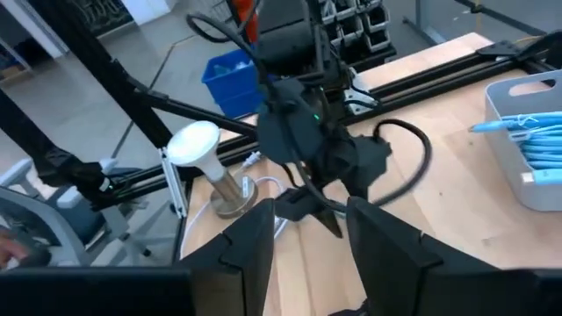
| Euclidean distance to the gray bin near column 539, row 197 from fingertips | 38.5 cm |
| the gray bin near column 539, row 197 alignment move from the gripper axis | 30.5 cm to the right, then 10.8 cm down |
